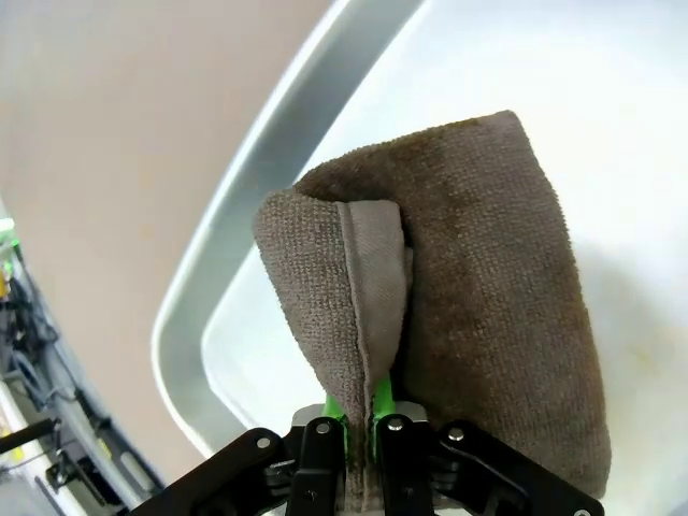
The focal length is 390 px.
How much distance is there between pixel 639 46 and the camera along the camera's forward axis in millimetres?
87

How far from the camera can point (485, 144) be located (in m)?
0.11

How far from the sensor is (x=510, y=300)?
0.11 meters

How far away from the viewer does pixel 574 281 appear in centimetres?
10.8

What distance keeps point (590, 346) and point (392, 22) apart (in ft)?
0.46

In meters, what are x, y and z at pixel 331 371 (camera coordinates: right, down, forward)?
(-0.001, 0.030, 0.113)

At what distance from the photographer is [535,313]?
4.29 inches

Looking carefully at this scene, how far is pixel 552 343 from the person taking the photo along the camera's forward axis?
0.355 ft

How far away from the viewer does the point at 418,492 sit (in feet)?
0.26

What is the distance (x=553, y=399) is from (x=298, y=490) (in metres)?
0.08

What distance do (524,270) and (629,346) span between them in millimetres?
55

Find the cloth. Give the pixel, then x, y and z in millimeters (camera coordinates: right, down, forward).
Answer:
(484, 269), at (44, 0, 111)

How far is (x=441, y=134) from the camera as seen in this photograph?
0.11 metres

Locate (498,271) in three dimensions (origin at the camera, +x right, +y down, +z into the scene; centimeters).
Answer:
(4.8, 0.0, 11.0)
